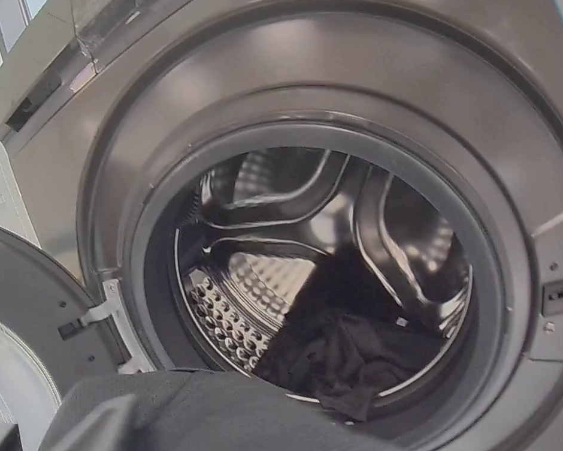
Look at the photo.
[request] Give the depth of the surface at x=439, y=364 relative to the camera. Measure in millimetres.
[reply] It's roughly 273 millimetres from the lens.
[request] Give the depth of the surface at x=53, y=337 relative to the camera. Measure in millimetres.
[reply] It's roughly 232 millimetres from the lens.
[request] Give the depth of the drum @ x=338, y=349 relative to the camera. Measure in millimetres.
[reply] It's roughly 354 millimetres from the lens.
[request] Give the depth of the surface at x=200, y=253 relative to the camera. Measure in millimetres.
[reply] It's roughly 560 millimetres from the lens.
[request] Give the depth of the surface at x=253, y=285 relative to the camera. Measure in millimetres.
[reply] It's roughly 578 millimetres from the lens.
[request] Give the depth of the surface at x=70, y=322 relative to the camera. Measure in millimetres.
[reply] It's roughly 245 millimetres from the lens.
